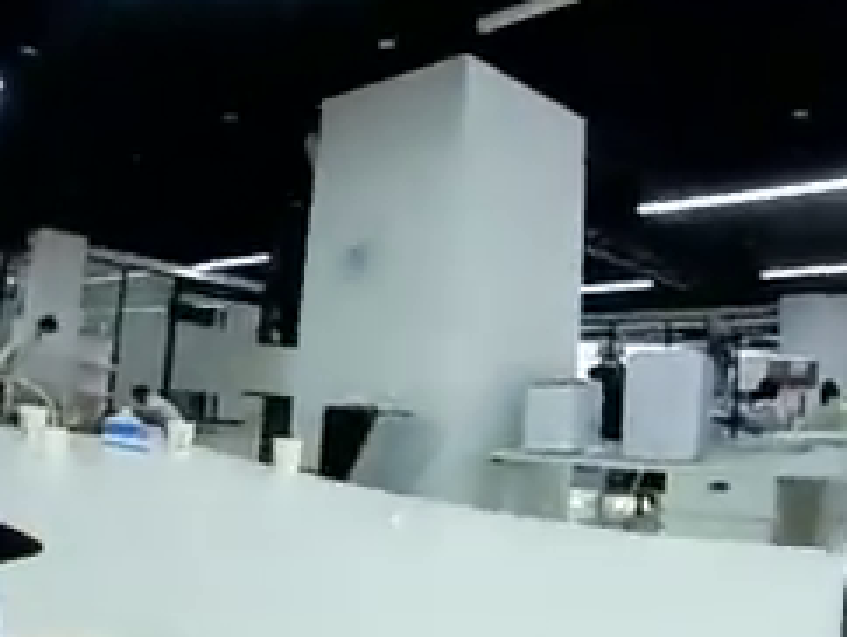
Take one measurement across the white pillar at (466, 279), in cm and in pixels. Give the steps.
Real size ≈ 141.4 cm
Endpoints: (309, 264), (580, 290)
Size in pixels = √((580 - 309)² + (290 - 264)²) = 272 px
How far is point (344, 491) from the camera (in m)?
1.40
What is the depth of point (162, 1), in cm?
326.6
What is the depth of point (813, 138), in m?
4.07
